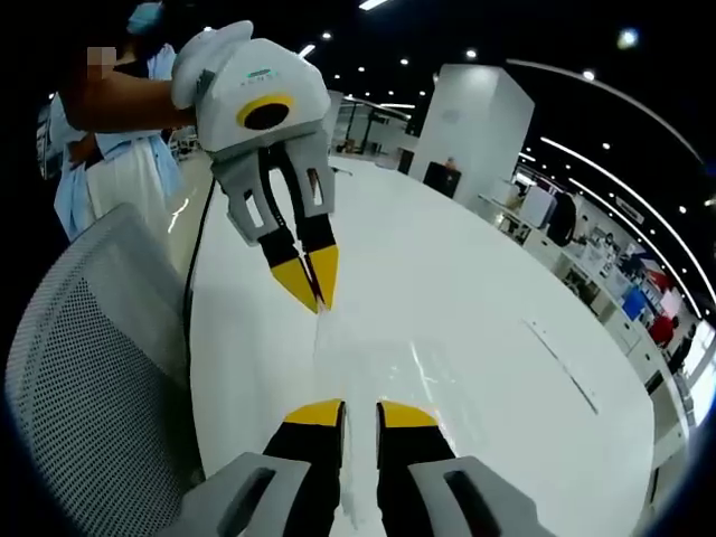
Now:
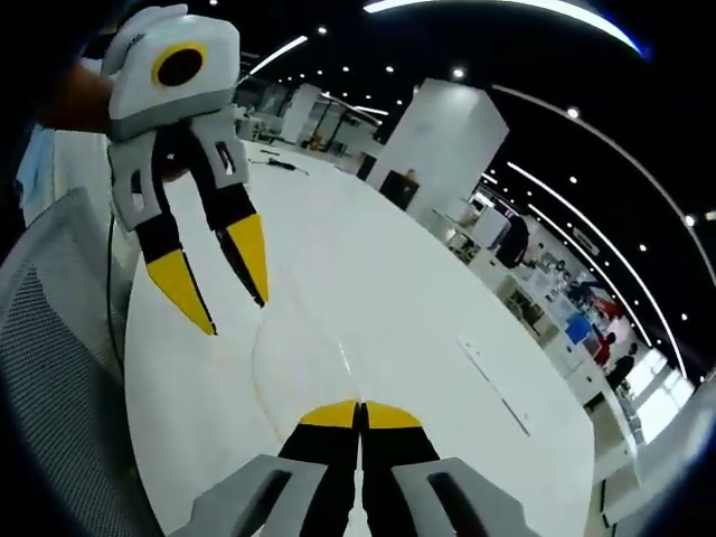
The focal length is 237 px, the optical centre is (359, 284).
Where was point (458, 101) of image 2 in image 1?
[478, 82]
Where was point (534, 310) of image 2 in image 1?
[589, 288]
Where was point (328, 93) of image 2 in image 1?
[350, 95]
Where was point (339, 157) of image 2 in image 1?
[376, 156]
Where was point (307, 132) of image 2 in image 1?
[339, 137]
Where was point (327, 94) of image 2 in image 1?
[350, 97]
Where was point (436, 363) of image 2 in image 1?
[507, 344]
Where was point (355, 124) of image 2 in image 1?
[384, 122]
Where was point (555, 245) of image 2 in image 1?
[601, 218]
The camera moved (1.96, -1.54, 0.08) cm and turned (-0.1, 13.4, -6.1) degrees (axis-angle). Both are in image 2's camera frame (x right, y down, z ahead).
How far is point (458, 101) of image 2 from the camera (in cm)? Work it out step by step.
In image 1: (478, 82)
Lens distortion: too large to triangulate
Depth ≈ 197.5 cm
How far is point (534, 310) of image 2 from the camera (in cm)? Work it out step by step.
In image 1: (589, 288)
Lens distortion: too large to triangulate
Depth ≈ 270.9 cm
